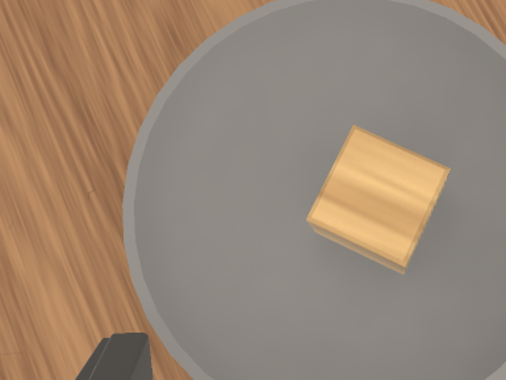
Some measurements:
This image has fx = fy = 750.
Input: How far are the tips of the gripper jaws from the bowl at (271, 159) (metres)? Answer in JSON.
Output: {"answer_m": 0.070}
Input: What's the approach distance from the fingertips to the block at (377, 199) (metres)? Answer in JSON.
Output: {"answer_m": 0.021}
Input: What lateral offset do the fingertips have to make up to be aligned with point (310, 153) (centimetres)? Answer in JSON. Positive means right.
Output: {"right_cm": -1.8}
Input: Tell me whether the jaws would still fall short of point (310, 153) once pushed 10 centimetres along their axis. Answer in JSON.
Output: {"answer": false}
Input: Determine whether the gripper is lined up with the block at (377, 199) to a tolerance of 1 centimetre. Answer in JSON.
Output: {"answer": false}
